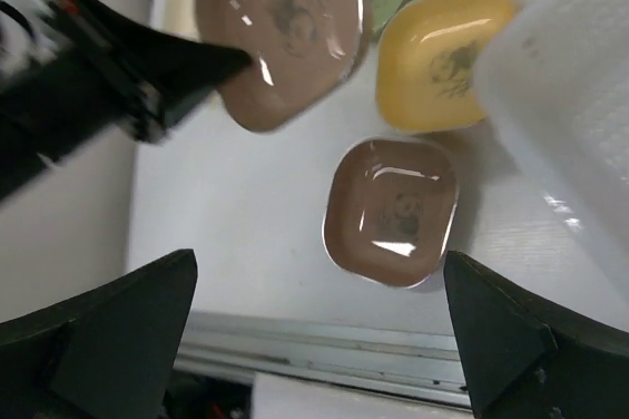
**Answer right or left: which side of the gripper is the yellow plate @ (432, 42) on in the image?**
right

**How far should the brown plate @ (395, 188) move left/right, up/down and forward/back, in the camera's frame, to reach where the yellow plate @ (432, 42) is? [centimetres] Use signs: + is left and up and forward.**
(-3.9, 15.5, -0.4)

